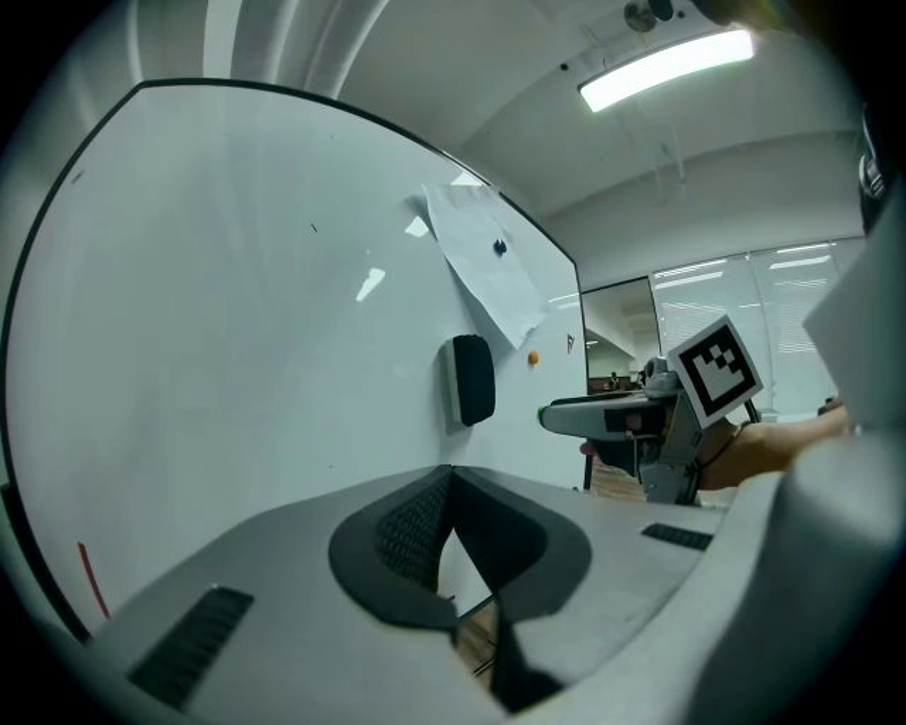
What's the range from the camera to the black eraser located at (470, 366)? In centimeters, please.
Close to 26.6 cm.
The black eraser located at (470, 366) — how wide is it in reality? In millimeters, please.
Around 61 mm across.
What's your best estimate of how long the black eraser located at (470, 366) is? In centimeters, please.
I'd put the black eraser located at (470, 366) at 11.1 cm.
